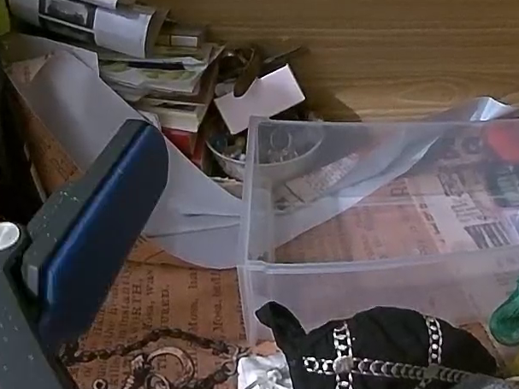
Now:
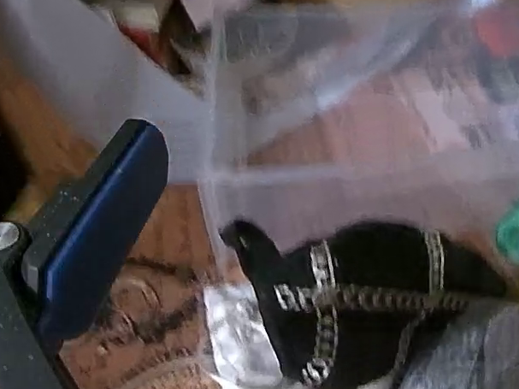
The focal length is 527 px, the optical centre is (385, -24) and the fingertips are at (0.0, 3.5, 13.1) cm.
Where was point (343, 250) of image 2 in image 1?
[361, 328]
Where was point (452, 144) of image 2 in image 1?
[459, 243]
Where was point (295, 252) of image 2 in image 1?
[318, 330]
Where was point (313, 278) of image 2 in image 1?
[334, 350]
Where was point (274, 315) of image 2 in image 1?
[301, 377]
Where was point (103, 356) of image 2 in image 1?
out of view
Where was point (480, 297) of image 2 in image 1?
[472, 373]
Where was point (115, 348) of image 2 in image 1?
out of view
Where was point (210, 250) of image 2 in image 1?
[242, 328]
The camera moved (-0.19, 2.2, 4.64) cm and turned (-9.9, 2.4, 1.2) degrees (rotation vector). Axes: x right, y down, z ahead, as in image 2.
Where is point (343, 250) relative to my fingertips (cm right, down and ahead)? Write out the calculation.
In image 1: (361, 328)
Lens distortion: too large to triangulate
Depth by eye ~ 16.2 cm
Right of the camera ~ -1.4 cm
Down from the camera ~ 9.3 cm
From the fingertips = (right, down, depth) - fingertips = (-1.4, 9.3, 16.2) - (0.0, 3.5, 13.1) = (-1.4, 5.8, 3.1) cm
Would closing now pinch that exact spot? no
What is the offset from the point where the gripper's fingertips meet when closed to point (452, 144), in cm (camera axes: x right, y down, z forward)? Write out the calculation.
In image 1: (459, 243)
Lens distortion: too large to triangulate
Depth by eye ~ 35.1 cm
Right of the camera ~ 4.7 cm
Down from the camera ~ 11.7 cm
From the fingertips = (right, down, depth) - fingertips = (4.7, 11.7, 35.1) - (0.0, 3.5, 13.1) = (4.7, 8.2, 22.0) cm
Would closing now pinch that exact spot? no
